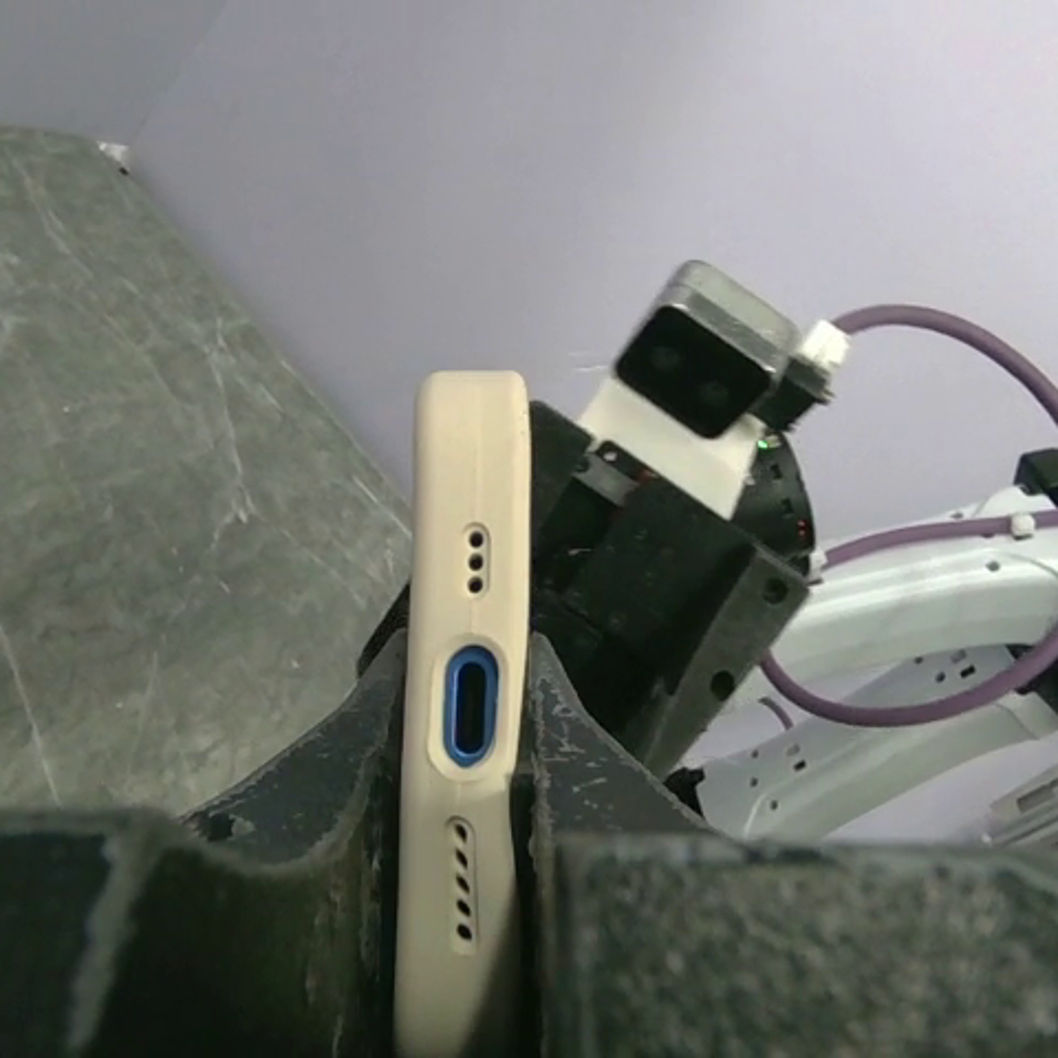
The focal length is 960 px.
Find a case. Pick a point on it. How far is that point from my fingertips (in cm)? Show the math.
Where the fingertips would meet: at (478, 647), depth ≈ 14.9 cm
Case: at (468, 505), depth ≈ 9.9 cm
Ahead = object depth - fingertip depth = 9.9 - 14.9 = -5.0 cm
Right of the fingertips ≈ 0.1 cm
Down from the fingertips ≈ -2.0 cm
Total distance = √(ahead² + right² + down²) = √((-5.0)² + 0.1² + (-2.0)²) = 5.4 cm
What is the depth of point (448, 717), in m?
0.089
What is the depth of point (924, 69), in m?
0.697
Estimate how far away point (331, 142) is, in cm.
84.6
